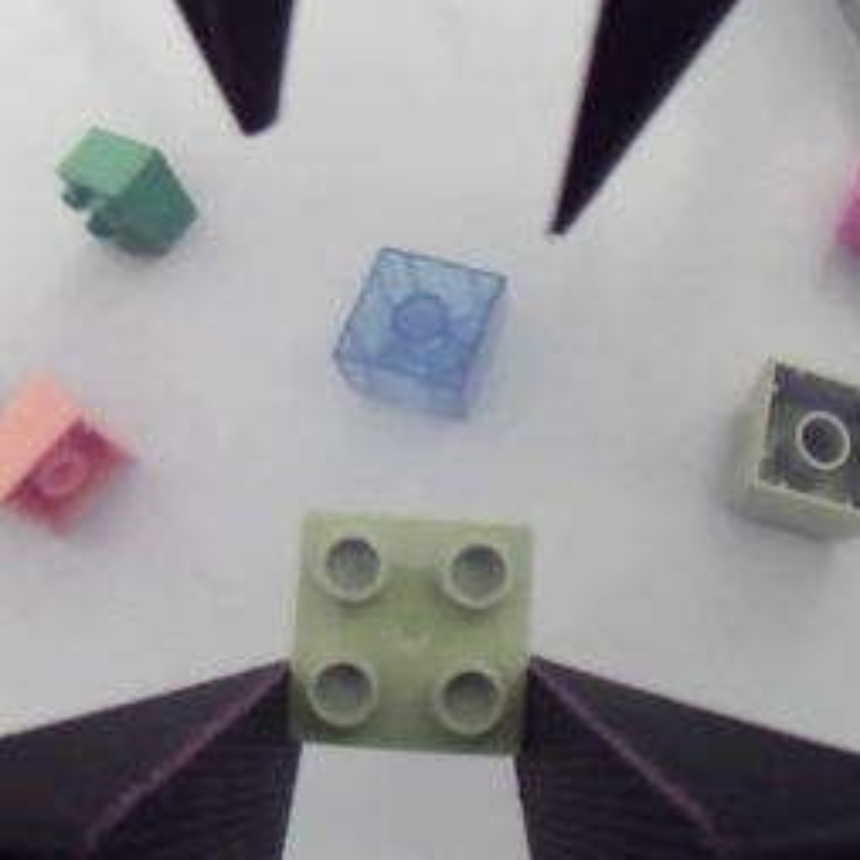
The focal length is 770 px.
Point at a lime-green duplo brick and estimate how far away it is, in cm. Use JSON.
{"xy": [419, 623], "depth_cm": 9.7}
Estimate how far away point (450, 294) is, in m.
0.175
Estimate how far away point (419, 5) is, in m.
0.242
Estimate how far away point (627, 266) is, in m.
0.195
